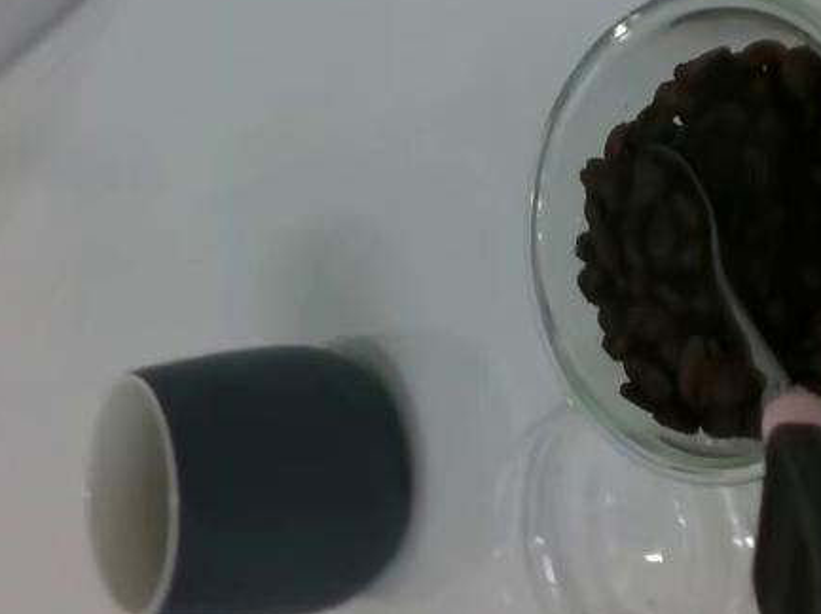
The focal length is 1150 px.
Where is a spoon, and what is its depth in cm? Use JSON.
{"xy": [763, 355], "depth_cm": 21.0}
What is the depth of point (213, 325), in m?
0.529
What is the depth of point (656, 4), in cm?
22.2
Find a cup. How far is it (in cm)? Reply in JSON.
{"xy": [249, 472], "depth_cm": 36.1}
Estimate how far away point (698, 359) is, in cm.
21.8
